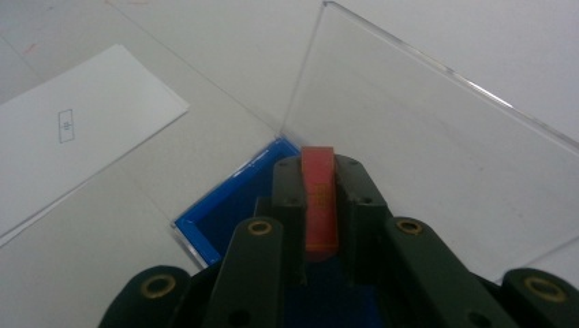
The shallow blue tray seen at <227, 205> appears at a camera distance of 16.8 centimeters.
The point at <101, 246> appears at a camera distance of 17.5 centimeters.
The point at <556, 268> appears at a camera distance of 16.5 centimeters.
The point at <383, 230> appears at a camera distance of 7.2 centimeters.
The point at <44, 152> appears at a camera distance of 20.7 centimeters.
